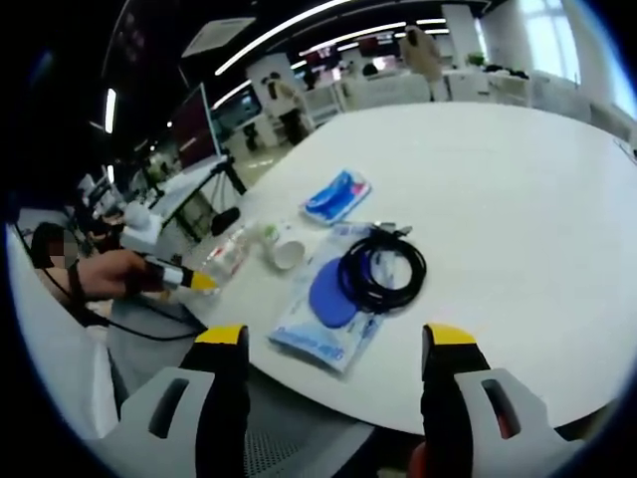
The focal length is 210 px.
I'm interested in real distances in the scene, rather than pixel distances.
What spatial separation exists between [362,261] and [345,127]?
737 millimetres

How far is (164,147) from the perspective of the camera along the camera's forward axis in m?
3.384

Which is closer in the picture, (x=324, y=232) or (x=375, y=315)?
(x=375, y=315)

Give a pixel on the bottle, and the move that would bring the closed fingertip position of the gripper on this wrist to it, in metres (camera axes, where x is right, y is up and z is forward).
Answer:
(227,256), offset (-0.195, 0.015, 0.222)

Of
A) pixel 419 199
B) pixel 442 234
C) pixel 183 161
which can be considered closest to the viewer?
pixel 442 234

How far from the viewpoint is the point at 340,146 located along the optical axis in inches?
25.72

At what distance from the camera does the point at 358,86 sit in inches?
39.54

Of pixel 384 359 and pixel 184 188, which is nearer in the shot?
pixel 384 359

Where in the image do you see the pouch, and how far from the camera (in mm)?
(323, 324), 235 mm

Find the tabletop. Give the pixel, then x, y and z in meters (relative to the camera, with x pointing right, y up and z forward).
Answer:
(478, 170), at (0.309, 0.131, 0.344)

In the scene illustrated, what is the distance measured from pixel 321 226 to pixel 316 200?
86 millimetres

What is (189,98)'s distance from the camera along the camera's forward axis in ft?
1.476

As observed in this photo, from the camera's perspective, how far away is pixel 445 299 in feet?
0.686

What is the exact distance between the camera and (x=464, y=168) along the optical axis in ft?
1.190

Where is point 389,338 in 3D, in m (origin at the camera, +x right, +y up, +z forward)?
(0.066, -0.113, 0.203)

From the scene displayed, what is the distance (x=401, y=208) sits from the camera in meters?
0.344

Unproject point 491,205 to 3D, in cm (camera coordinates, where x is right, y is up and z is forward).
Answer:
(26.9, 4.7, 27.3)

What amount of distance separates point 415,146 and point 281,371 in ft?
1.857

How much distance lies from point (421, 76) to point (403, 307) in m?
1.190

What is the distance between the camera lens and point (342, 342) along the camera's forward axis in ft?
0.682
